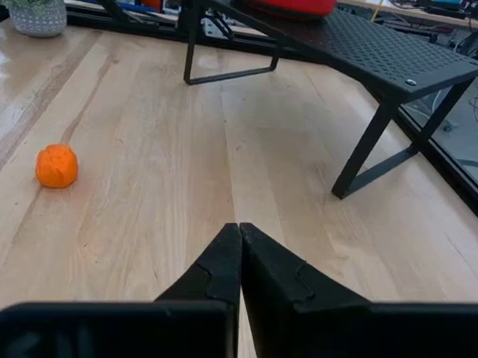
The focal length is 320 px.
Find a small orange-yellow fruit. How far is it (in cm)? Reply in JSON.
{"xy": [57, 160], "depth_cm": 29.9}
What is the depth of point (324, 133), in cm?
47.6
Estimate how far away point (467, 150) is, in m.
2.40
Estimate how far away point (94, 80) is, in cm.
48.9
